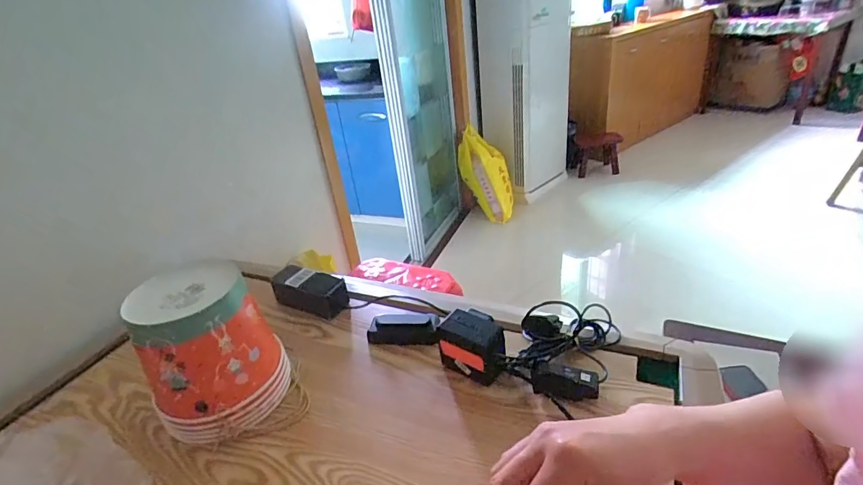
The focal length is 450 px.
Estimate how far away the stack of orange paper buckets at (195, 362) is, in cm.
56.0
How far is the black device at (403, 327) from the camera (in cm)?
65.8
